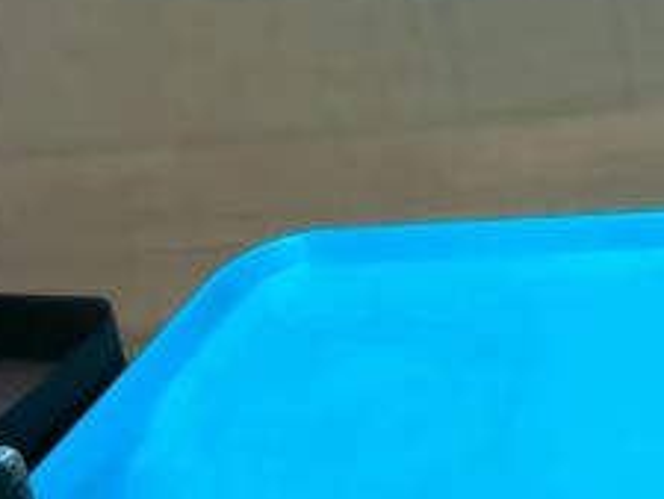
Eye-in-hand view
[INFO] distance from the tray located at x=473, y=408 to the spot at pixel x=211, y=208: 325 mm
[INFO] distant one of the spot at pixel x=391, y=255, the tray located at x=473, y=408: the spot at pixel x=391, y=255
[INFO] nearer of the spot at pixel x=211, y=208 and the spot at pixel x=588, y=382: the spot at pixel x=588, y=382
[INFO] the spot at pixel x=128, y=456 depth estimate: 451 mm
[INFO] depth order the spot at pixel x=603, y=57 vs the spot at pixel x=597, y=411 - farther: the spot at pixel x=603, y=57
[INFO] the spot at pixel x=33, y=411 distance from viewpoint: 450 mm
